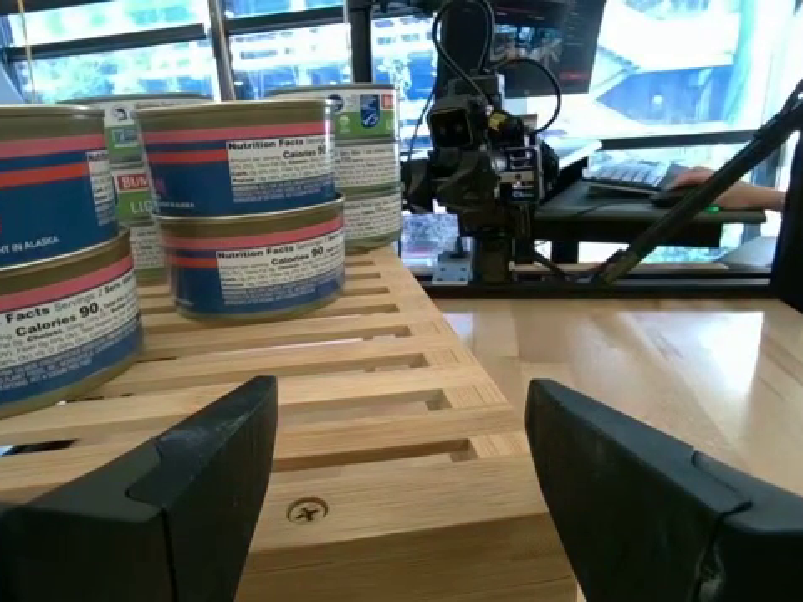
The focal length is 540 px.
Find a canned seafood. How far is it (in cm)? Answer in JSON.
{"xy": [255, 265], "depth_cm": 21.1}
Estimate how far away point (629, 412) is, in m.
0.44
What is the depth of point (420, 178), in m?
0.56
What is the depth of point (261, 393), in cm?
9.4
